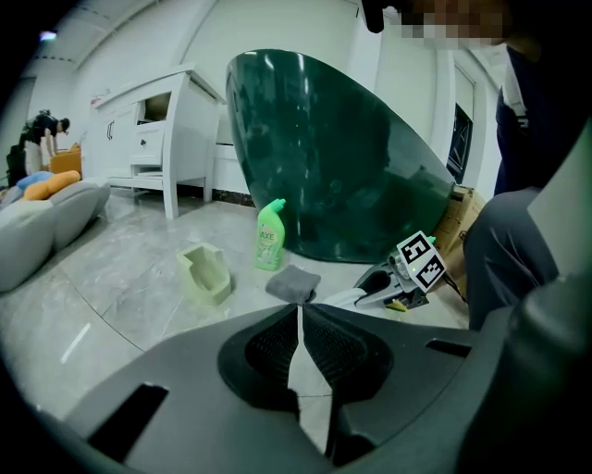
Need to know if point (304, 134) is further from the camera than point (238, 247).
Nope

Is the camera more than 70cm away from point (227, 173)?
Yep

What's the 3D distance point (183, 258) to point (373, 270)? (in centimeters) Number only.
43.2

